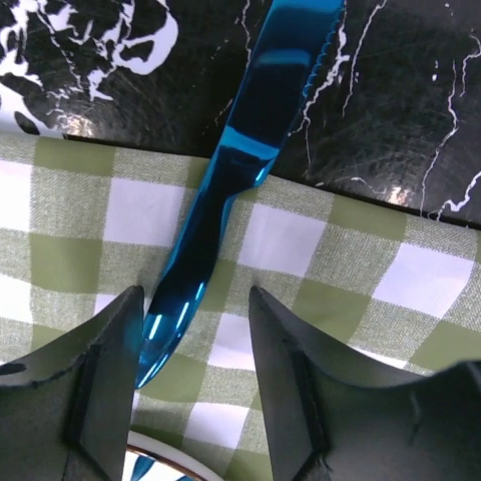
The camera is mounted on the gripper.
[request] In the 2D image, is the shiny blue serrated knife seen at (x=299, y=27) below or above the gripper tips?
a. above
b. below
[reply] a
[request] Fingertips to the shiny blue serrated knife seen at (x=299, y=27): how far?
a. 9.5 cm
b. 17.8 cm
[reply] a
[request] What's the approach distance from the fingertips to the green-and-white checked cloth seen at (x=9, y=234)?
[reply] 1.1 cm
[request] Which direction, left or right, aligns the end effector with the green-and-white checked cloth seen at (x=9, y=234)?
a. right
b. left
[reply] b
